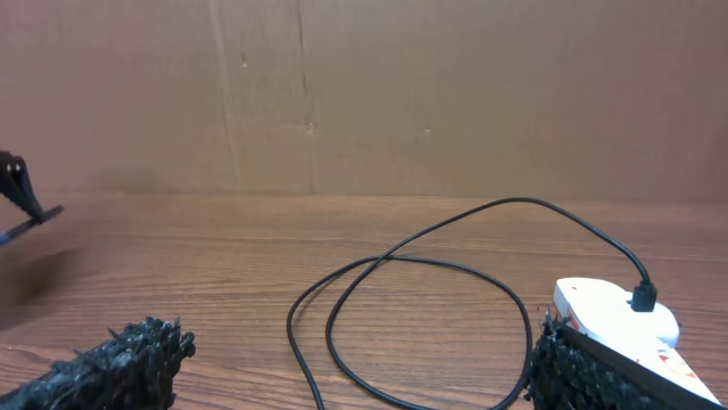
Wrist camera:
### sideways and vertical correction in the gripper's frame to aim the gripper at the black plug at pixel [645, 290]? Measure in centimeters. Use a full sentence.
To line the gripper up with the black plug at pixel [645, 290] in its own frame, it should move 21.3 centimeters to the right and 10.2 centimeters down.

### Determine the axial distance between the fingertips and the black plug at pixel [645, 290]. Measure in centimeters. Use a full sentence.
The remaining forward travel before the fingers are even with the black plug at pixel [645, 290] is 15.2 centimeters.

